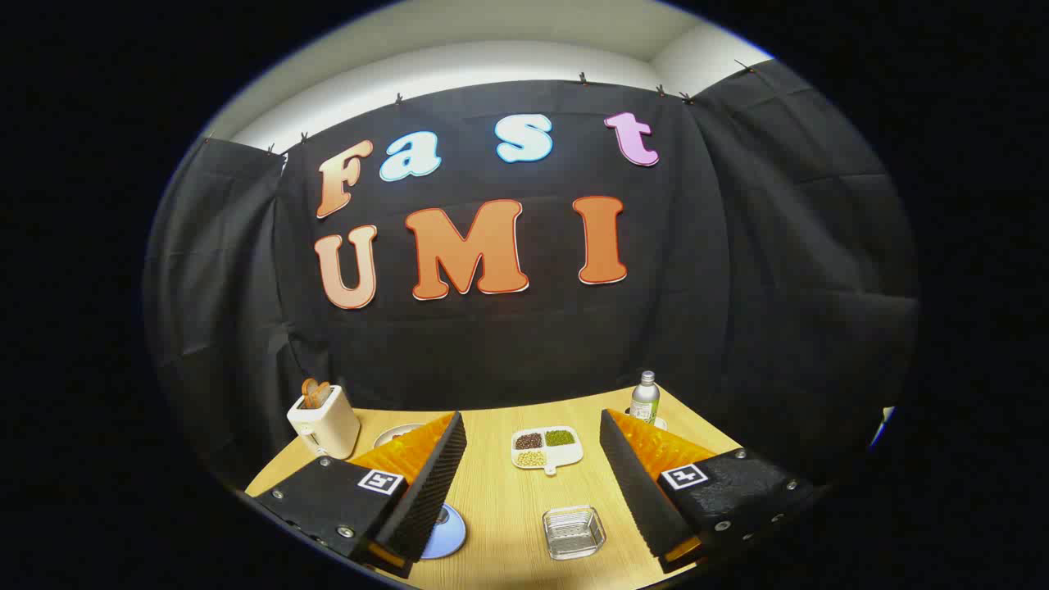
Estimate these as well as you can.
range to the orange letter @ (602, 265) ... 784 millimetres
